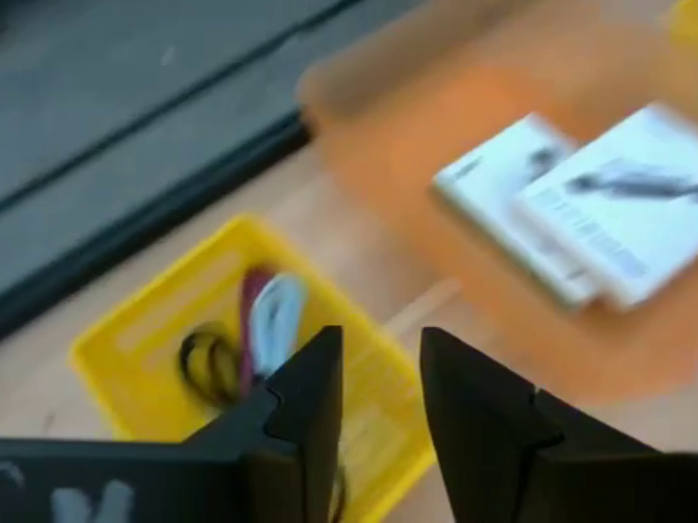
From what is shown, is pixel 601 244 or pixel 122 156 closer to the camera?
pixel 601 244

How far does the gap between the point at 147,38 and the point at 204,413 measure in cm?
146.4

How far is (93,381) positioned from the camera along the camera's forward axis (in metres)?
0.208

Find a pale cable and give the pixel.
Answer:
(278, 323)

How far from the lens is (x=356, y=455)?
0.751ft

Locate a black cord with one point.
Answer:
[205,362]

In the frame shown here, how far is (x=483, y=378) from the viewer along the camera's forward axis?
0.256 ft

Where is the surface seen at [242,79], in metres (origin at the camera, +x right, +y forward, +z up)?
(-0.290, 1.259, 0.493)

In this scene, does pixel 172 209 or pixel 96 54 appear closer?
pixel 172 209

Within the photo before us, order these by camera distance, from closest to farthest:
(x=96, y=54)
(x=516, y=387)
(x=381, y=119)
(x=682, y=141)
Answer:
(x=516, y=387)
(x=682, y=141)
(x=381, y=119)
(x=96, y=54)

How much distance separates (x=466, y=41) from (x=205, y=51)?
1.177m

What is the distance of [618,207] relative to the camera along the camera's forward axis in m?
0.274

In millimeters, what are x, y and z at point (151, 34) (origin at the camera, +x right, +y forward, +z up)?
(-597, 1390, 688)

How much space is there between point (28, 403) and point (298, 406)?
0.261 m

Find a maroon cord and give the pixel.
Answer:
[252, 297]

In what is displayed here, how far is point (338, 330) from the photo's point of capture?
101 millimetres

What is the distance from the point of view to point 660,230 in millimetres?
261

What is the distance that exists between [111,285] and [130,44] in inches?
53.75

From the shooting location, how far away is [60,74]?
51.82 inches

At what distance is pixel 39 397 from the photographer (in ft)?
0.836
